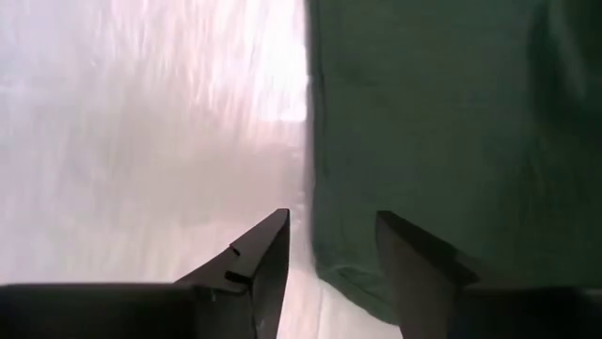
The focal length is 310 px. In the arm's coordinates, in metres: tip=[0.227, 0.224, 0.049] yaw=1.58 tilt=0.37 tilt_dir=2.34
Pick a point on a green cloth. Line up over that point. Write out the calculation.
Green cloth: pixel (439, 149)
Going straight down, the gripper lands at: (294, 195)
Offset right in the image ≈ 0.090 m
Offset up in the image ≈ 0.024 m
Image right, in the arm's axes = (cos(yaw), sin(yaw)) = (cos(1.58), sin(1.58)) = (-0.009, 1.000)
Image up, in the arm's axes = (-sin(yaw), cos(yaw)) = (-1.000, -0.009)
Move = offset right × image right + offset up × image up = 0.090 × (-0.009, 1.000) + 0.024 × (-1.000, -0.009) = (-0.025, 0.090) m
New position = tip + move = (0.227, 0.224) + (-0.025, 0.090) = (0.202, 0.314) m
Length of the move = √((-0.025)² + 0.090²) = 0.093 m
Lined up before moving (within 0.02 m)? 0.093 ≥ 0.02, so no
